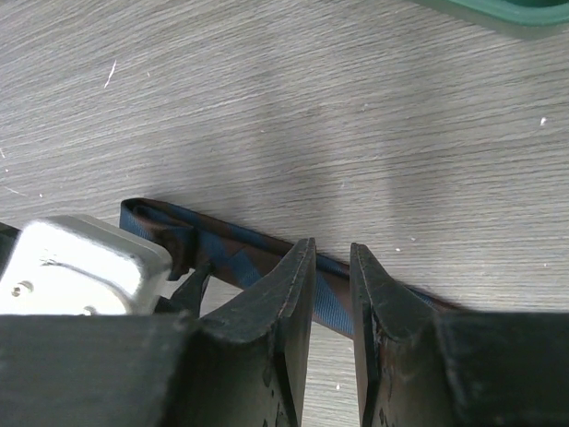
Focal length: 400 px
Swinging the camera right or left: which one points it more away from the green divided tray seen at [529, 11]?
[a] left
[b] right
[a]
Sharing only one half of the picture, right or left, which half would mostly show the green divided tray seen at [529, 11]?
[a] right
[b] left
[a]
